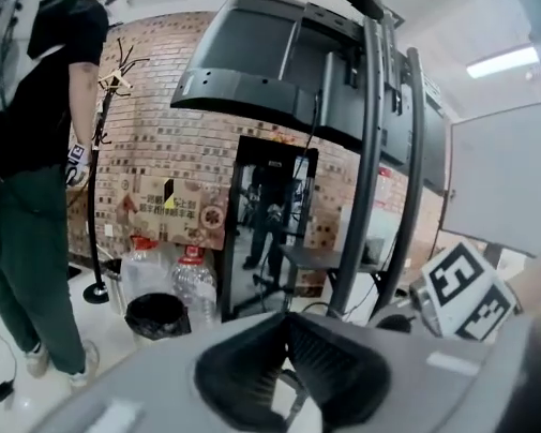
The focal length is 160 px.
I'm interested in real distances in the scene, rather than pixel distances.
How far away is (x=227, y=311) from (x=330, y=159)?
1.25m

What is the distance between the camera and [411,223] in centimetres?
39.3

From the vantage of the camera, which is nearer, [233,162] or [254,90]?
[254,90]

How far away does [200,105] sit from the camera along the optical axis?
1.229ft

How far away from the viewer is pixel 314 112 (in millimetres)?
409

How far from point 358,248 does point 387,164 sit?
382 mm

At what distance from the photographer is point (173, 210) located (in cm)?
67.3

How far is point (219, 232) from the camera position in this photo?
71.1 cm

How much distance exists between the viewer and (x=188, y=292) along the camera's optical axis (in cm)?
66.0

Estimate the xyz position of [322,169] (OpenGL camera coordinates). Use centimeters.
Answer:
(39.4, 36.0, -118.5)

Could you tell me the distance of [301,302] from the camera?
1.18 meters

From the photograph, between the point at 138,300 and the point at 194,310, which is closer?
the point at 138,300

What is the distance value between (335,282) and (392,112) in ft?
1.99

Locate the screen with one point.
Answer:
[272, 58]

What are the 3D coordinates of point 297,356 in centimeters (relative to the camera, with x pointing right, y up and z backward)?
(1.7, -9.3, -8.4)

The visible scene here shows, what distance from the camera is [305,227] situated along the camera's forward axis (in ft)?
2.49

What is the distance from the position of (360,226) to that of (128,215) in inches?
37.02

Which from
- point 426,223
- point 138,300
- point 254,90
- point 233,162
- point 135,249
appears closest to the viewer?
point 254,90
